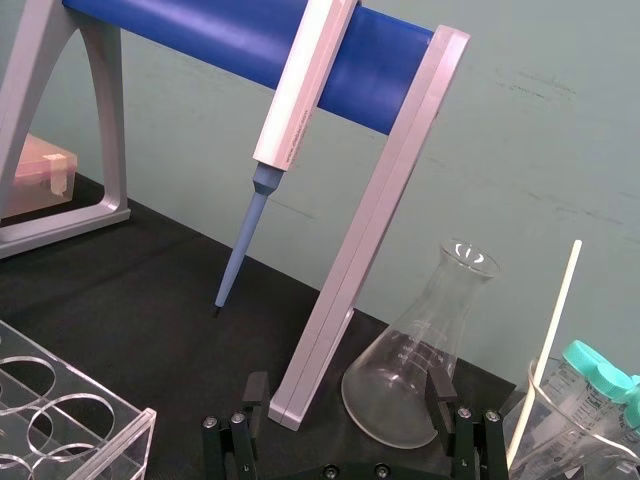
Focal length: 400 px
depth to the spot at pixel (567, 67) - 0.514 m
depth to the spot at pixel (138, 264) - 0.385 m
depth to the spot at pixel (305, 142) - 0.671 m
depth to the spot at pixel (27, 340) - 0.186 m
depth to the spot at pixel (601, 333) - 0.603 m
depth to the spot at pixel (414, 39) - 0.239 m
